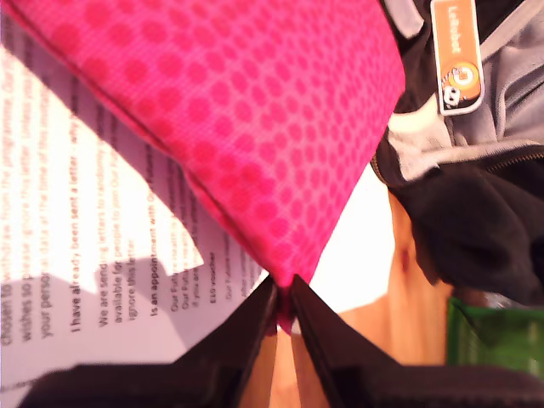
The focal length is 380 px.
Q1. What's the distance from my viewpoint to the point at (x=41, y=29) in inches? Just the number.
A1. 3.7

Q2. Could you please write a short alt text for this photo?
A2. A dark gripper holds the corner of a pink spotted item above a printed letter, with dark and grey fabric nearby.

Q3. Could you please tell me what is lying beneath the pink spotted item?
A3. A white sheet of printed paper is lying beneath the pink spotted item.

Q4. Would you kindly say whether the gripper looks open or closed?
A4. The gripper looks closed, with its dark tips pinching the corner of the pink spotted item.

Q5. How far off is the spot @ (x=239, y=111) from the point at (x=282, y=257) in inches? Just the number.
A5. 1.8

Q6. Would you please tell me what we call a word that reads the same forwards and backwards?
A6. A word that reads the same forwards and backwards is called a palindrome.

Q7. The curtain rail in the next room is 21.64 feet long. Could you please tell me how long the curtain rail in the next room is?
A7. The curtain rail in the next room is 21.64 feet long.

